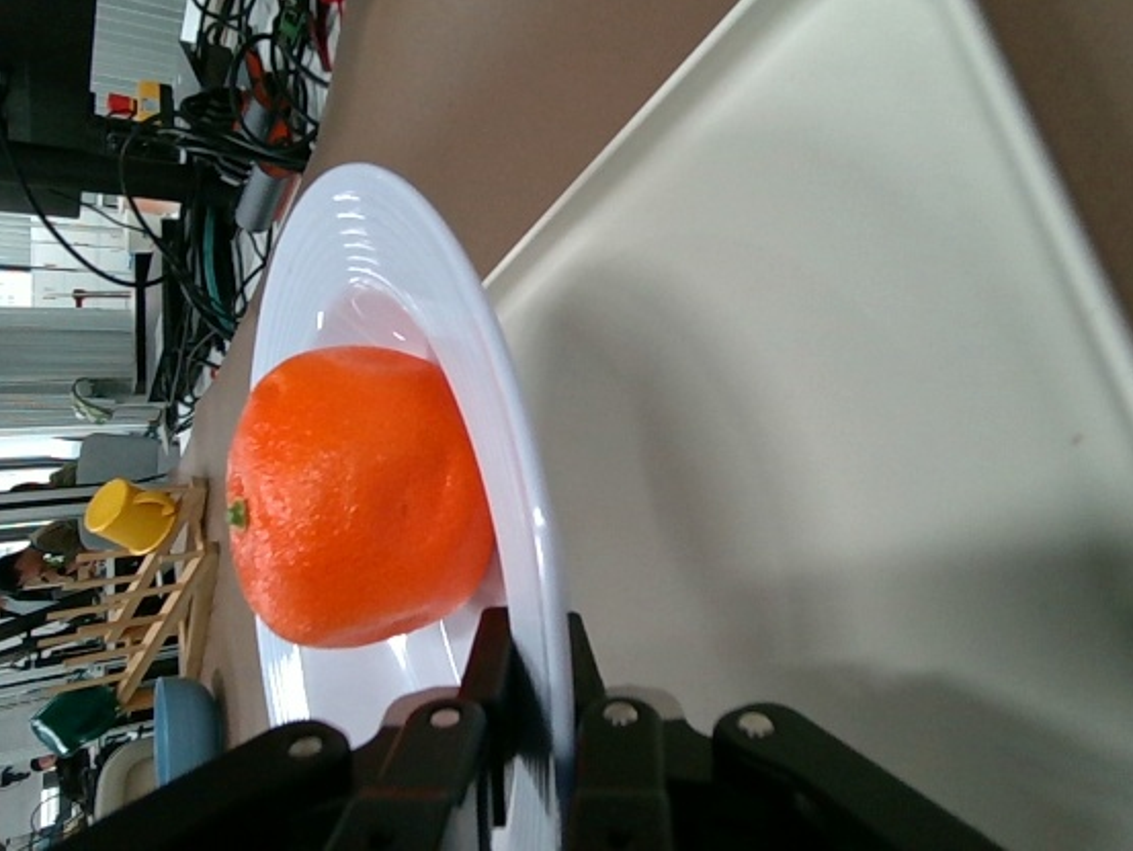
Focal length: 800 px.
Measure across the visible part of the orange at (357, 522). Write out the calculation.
Physical size ~ 6.7 cm
Endpoints: (318, 351), (385, 639)
Apparent size = sqrt((385 - 318)**2 + (639 - 351)**2) = 296 px
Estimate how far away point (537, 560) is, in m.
0.12
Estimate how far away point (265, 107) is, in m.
0.65
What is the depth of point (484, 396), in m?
0.14
